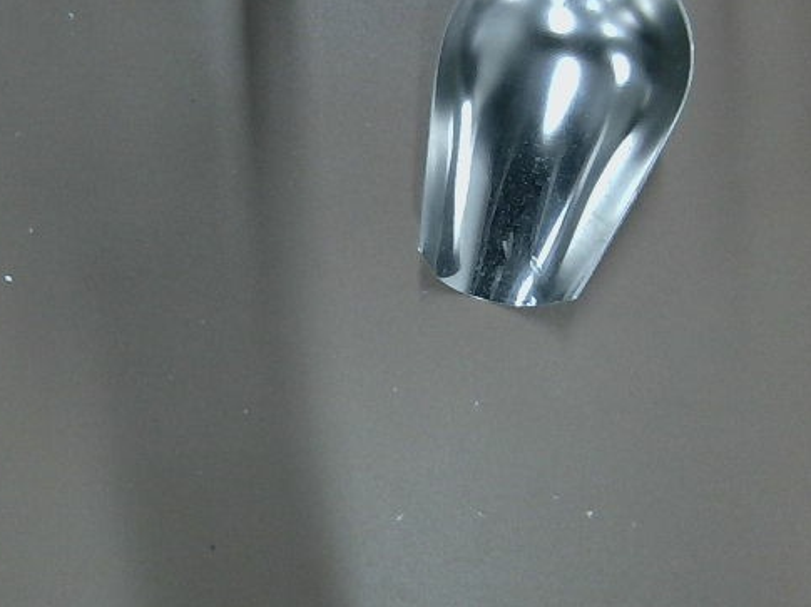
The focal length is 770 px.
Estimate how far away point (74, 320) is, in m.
0.340
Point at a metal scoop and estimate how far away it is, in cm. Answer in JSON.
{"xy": [564, 76], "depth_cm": 31.0}
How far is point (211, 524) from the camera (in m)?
0.340
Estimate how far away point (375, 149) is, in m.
0.338
